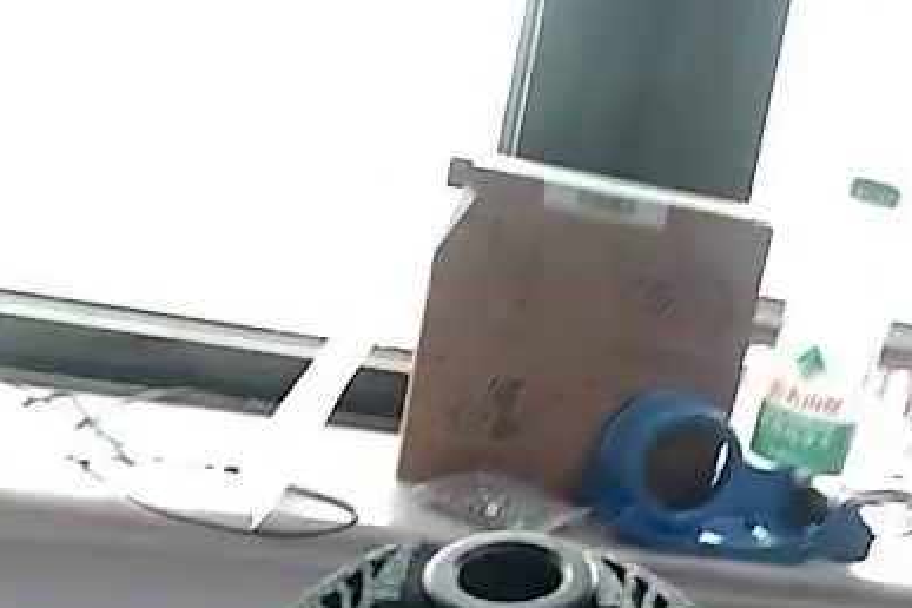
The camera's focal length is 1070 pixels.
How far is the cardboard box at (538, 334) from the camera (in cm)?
66.7
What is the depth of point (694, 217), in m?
0.64
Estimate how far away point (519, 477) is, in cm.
64.8
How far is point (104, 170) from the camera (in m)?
0.84
